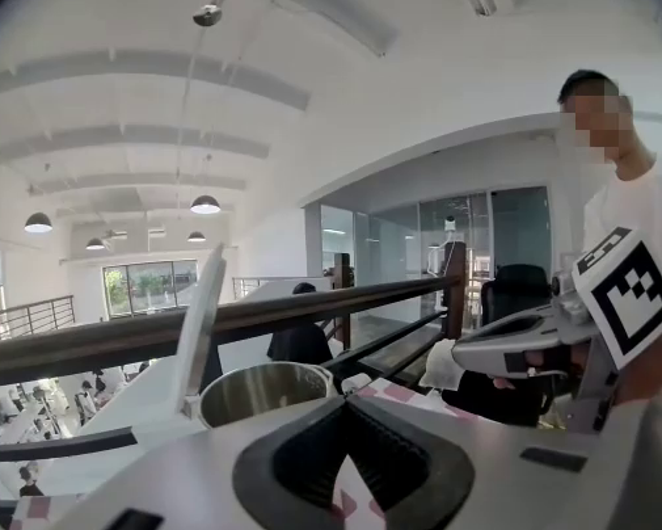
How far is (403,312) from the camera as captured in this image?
12.574 ft

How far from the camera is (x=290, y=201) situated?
328.0 centimetres

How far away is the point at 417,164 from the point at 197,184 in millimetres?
4759

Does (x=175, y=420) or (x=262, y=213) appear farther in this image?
(x=262, y=213)

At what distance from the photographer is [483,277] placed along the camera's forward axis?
2.700 m

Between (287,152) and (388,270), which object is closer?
(287,152)

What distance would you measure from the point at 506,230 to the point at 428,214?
4.515 feet

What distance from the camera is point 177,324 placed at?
0.976ft

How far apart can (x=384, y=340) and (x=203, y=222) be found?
20.479 feet

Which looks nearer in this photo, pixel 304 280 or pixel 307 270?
pixel 304 280

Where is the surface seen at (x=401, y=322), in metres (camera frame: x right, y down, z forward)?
(1.476, 1.164, 3.834)

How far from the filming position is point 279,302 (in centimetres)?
43.7

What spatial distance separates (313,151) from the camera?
2.689m

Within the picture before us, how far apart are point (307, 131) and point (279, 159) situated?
941 millimetres

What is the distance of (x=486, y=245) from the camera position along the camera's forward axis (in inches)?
104.40

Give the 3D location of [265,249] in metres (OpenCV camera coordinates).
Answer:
(-1.505, -0.367, 4.491)

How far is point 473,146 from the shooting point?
8.004ft

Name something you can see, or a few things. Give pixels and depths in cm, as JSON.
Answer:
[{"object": "dark office chair", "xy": [521, 293], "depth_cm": 85.0}]
